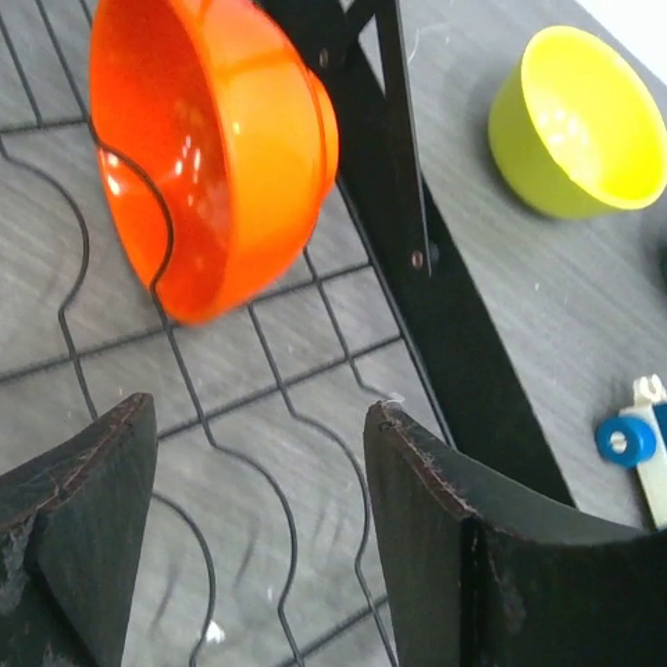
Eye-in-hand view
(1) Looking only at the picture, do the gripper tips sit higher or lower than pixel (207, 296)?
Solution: In the picture, the gripper tips appear lower than pixel (207, 296).
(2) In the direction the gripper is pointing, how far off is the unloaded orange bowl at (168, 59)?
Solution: Still 13.5 cm.
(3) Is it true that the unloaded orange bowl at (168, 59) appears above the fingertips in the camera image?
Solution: Yes.
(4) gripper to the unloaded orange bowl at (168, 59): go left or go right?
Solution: Left, as far as I can tell.
